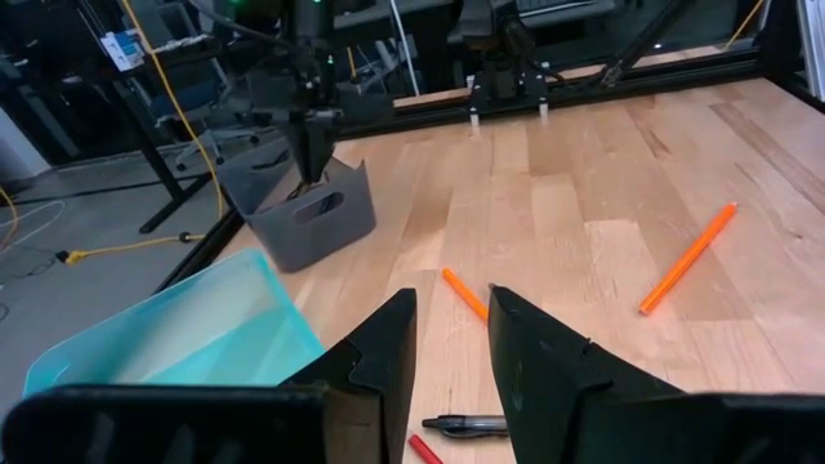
<question>If the robot picked up the teal bin at x=219, y=333, which horizontal direction would it need to carry it to reach the orange pencil at x=646, y=308?</question>
<answer>right</answer>
<question>If the grey bin at x=302, y=232 stays put, which way does the orange pencil at x=646, y=308 go to reach it, right or left?</question>
<answer>left</answer>
<question>To bring the grey bin at x=302, y=232 to the black pen at x=456, y=425, should the robot move it toward the left or the right side of the image?</question>
<answer>right</answer>
<question>For reaching the teal bin at x=219, y=333, does the grey bin at x=302, y=232 go up or down in the picture?</question>
<answer>down</answer>
<question>On the screen, to get to the orange pencil at x=646, y=308, which vertical direction does the black pen at x=456, y=425 need to take?</question>
<answer>up</answer>
<question>How does the black pen at x=456, y=425 compare with the grey bin at x=302, y=232 in distance from the camera? Answer closer or farther.</question>
<answer>closer</answer>
<question>Seen from the camera, does the black pen at x=456, y=425 have to move closer or farther to get over to the teal bin at x=219, y=333?</question>
<answer>farther</answer>
<question>Would the gripper's fingertips be past the orange pencil at x=646, y=308 after a 10cm push forward?</question>
<answer>No</answer>
